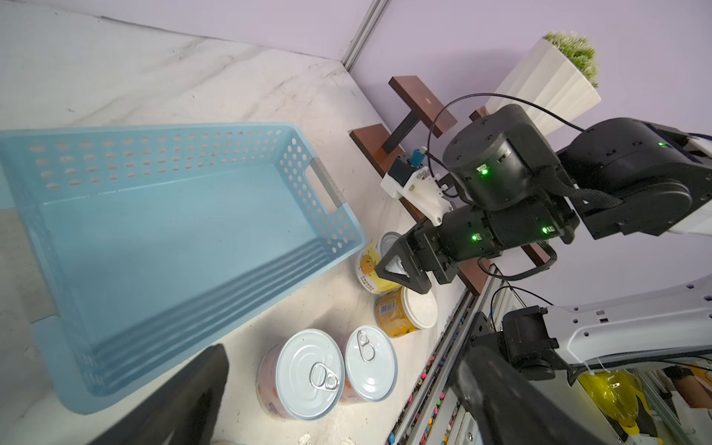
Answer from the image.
Along the tool's pointing axis, how far past the tip is the light blue basket at pixel (181, 226) in millimeters? Tell me briefly.
Answer:
Still 205 millimeters.
Along the tool's pointing axis, how far past the tip is the pink-labelled can at pixel (367, 346) in millimeters? Tell me briefly.
Answer:
Still 140 millimeters.
Along the tool's pointing axis, how far past the tip is the orange can at pixel (406, 309) in millimeters? Tell me briefly.
Answer:
Still 197 millimeters.
